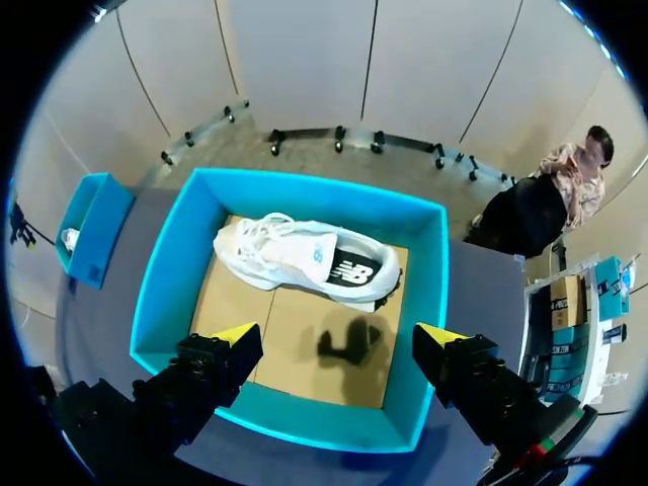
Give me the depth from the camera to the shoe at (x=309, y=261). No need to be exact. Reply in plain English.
That's 259 millimeters.
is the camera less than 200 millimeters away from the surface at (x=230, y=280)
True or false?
false
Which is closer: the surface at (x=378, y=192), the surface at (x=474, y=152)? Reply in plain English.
The surface at (x=378, y=192) is the nearer one.
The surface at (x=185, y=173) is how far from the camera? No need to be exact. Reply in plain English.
That's 1439 millimeters.
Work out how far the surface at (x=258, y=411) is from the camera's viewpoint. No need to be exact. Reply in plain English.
The camera is 183 millimeters from the surface at (x=258, y=411).
